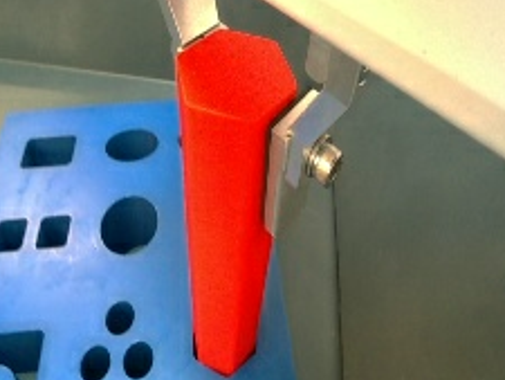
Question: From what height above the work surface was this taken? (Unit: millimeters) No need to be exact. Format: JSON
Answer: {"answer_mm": 257}

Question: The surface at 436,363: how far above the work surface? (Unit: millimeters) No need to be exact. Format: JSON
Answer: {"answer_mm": 59}

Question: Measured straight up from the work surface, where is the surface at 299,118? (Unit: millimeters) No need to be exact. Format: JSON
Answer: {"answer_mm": 188}

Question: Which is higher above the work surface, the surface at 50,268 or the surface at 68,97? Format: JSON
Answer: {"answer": "surface at 50,268"}

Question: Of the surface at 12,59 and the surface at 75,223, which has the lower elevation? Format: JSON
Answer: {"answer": "surface at 12,59"}

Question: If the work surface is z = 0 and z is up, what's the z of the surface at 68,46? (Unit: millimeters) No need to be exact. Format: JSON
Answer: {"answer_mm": 21}

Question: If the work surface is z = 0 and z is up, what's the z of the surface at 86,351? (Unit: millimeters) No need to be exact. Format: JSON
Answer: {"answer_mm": 50}

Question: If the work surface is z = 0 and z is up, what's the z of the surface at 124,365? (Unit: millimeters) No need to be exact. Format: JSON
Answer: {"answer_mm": 48}

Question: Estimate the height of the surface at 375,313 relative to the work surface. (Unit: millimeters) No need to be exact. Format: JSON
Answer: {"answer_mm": 31}

